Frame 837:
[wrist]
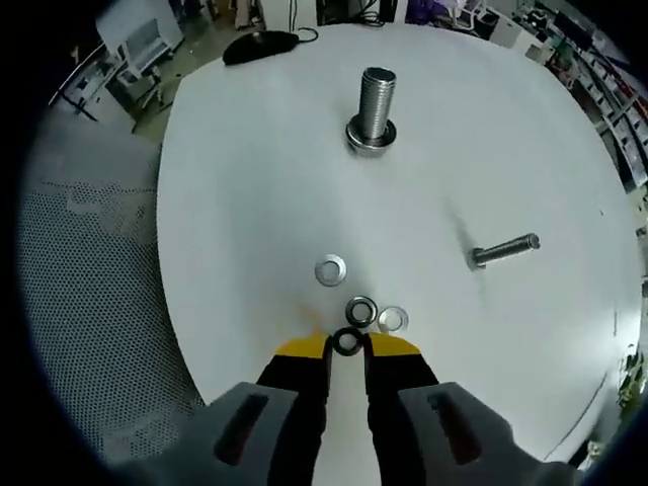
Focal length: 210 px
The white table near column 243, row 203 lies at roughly 146mm from the camera.
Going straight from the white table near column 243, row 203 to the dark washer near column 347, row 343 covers 122mm.
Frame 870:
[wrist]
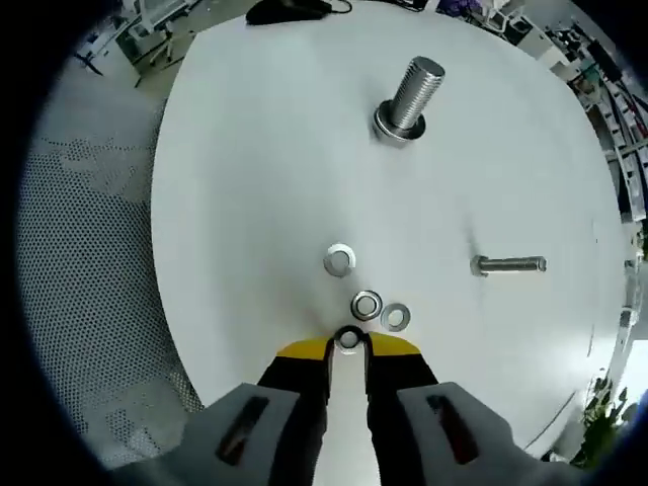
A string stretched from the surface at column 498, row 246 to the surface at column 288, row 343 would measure 169mm.
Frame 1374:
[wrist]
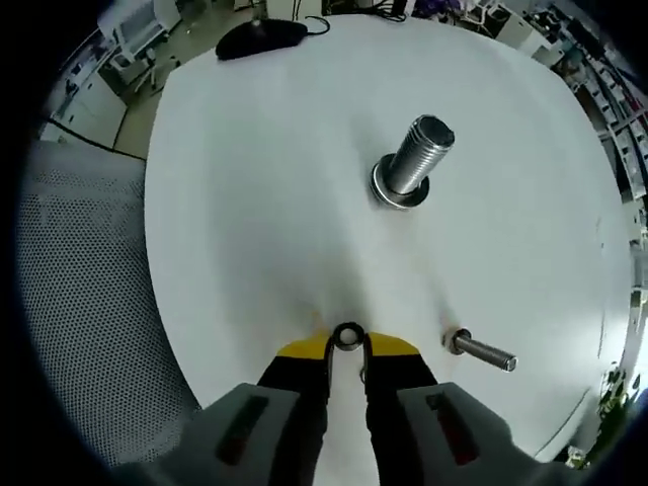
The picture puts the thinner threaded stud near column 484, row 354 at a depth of 83mm.
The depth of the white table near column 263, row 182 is 137mm.
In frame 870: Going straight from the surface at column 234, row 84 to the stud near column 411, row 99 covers 153mm.
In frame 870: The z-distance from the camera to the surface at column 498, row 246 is 133mm.
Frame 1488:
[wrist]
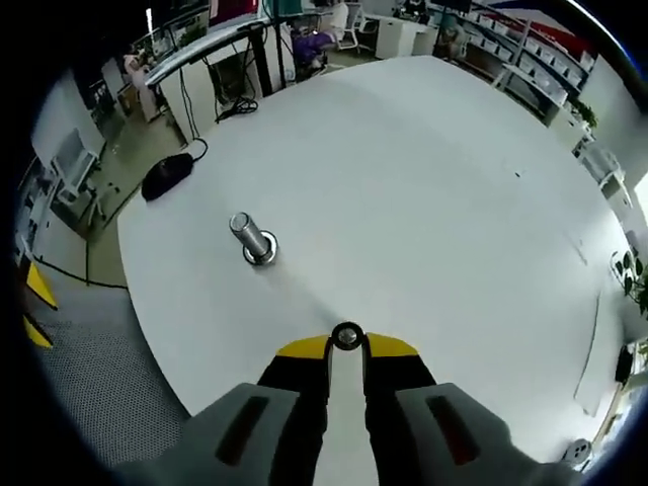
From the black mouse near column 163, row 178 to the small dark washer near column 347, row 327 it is 343mm.
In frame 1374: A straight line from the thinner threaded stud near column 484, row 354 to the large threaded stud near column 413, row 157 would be 109mm long.
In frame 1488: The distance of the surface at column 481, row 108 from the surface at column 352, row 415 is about 665mm.
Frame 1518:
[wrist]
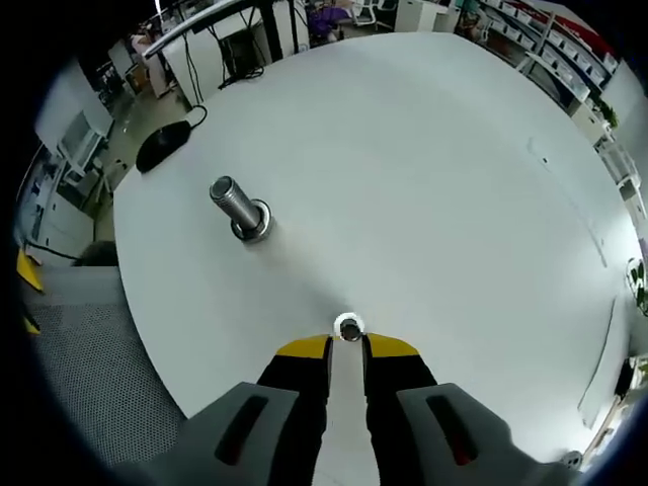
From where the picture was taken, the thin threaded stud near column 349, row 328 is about 121mm away.
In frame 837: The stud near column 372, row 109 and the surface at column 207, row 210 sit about 142mm from each other.
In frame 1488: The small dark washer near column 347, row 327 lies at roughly 123mm from the camera.
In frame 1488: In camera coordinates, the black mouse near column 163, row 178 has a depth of 242mm.
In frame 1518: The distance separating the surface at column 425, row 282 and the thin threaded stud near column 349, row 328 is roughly 77mm.
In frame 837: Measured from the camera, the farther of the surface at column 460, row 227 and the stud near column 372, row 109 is the surface at column 460, row 227.
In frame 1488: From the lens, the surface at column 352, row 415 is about 145mm away.
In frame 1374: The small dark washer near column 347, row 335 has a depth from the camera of 124mm.
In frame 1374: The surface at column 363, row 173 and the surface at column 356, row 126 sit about 42mm from each other.
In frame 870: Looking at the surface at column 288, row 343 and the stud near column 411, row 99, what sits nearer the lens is the stud near column 411, row 99.
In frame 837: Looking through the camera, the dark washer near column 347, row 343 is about 123mm away.
